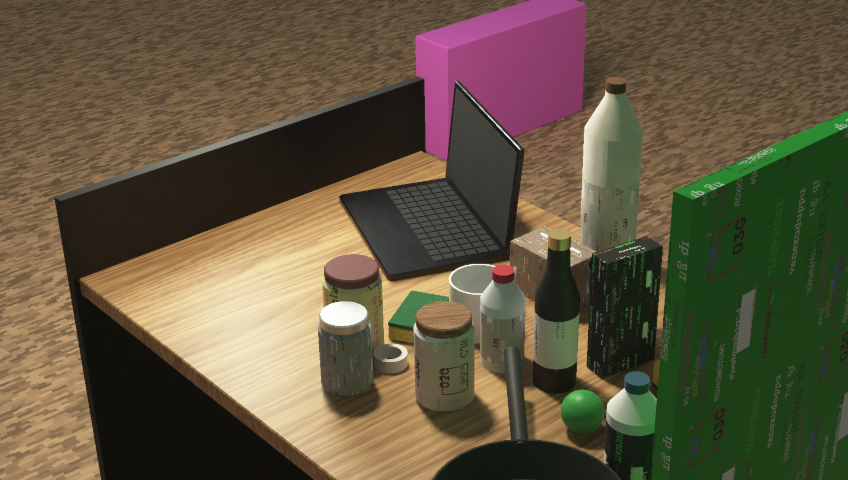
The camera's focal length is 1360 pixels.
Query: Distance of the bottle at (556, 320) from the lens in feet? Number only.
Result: 5.9
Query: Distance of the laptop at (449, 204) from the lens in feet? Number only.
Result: 7.6
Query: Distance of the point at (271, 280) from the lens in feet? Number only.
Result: 7.0
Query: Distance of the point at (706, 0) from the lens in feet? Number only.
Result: 17.5
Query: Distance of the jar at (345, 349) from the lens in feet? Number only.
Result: 5.9
